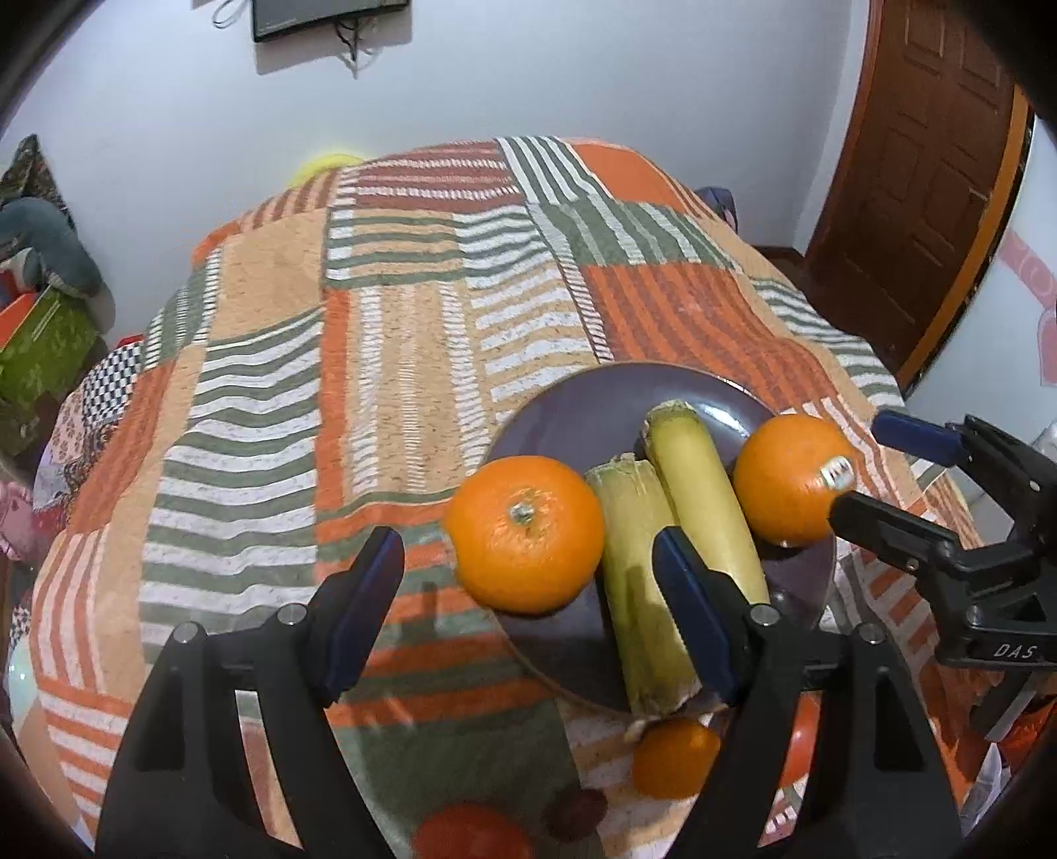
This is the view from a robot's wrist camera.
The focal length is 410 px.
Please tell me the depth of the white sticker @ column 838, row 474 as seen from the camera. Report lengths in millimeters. 141 mm.
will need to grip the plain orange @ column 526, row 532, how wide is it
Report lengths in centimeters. 5.9 cm.
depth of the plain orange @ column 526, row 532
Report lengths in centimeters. 14.0 cm.
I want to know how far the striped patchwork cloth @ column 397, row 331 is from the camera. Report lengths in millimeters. 280 mm.
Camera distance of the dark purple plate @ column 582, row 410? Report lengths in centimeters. 21.9 cm.
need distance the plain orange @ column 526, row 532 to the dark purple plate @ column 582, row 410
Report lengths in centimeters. 9.6 cm.
